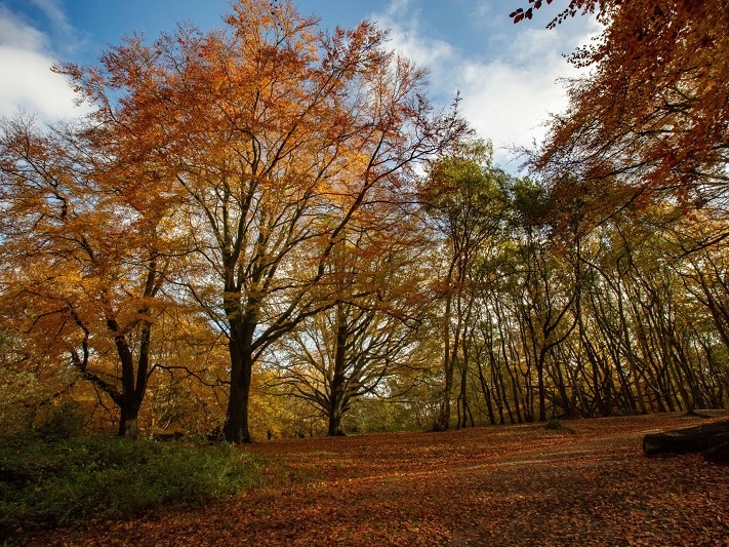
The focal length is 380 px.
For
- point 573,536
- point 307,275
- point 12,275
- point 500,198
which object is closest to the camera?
point 573,536

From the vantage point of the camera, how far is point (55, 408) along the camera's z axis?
7.36 meters

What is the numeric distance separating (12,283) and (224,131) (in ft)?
20.4

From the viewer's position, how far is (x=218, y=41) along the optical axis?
30.1ft

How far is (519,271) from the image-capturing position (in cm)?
1903

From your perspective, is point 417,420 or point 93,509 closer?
point 93,509

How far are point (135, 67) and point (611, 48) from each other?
32.8ft

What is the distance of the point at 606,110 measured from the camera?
6865 millimetres

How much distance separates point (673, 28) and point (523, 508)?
560 cm

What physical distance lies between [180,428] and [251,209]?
1035 centimetres

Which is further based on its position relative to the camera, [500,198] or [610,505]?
[500,198]

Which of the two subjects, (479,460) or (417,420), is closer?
(479,460)

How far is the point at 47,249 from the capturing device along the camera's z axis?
9.91 metres

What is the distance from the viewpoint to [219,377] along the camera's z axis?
48.1 feet

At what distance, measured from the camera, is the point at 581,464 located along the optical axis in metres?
6.22

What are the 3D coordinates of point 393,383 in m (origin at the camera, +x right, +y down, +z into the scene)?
(1.44, 5.51, 18.99)

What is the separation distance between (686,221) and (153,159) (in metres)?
15.5

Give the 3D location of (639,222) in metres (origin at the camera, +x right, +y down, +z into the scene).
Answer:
(9.30, -1.73, 12.80)

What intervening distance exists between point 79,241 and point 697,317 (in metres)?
25.4

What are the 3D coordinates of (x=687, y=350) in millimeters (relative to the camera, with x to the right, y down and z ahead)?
(17756, 4226, 20804)

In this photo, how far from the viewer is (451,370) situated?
14973mm

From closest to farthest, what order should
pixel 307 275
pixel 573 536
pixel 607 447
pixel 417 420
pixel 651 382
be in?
pixel 573 536 < pixel 607 447 < pixel 307 275 < pixel 651 382 < pixel 417 420

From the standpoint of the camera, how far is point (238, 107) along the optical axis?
29.5ft
